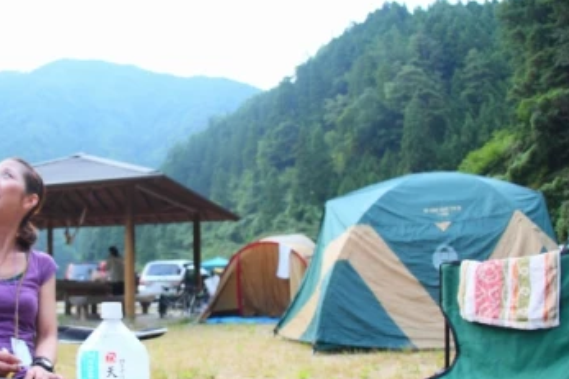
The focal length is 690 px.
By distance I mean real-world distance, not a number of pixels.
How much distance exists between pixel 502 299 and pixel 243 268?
9.52 m

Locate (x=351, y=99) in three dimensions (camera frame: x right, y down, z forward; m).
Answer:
(3.90, -5.39, 43.01)

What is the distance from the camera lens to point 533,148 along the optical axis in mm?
16279

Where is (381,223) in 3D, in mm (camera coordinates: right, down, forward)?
(945, 356, 7122)

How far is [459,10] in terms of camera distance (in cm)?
3975

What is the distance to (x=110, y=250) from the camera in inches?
484

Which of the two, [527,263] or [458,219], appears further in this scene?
[458,219]

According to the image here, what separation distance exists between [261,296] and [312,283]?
460cm

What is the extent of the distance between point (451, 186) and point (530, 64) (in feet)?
38.3

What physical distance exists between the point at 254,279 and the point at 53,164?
3.97 metres

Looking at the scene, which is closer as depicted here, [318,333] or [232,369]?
[232,369]

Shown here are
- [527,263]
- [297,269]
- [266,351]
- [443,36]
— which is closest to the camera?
[527,263]

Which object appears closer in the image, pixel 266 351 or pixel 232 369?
pixel 232 369

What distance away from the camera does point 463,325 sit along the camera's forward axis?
2.77 m

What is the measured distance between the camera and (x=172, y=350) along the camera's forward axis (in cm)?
712

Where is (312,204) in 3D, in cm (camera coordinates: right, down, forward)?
(137, 82, 3714)

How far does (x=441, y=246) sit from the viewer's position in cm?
693

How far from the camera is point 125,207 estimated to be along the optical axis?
12.3 metres

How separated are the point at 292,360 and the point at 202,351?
3.56 feet

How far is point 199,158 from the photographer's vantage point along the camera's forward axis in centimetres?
5443

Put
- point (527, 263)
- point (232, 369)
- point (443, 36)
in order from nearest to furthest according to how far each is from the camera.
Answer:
point (527, 263)
point (232, 369)
point (443, 36)

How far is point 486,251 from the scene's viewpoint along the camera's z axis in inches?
269

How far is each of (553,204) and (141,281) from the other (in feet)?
32.5
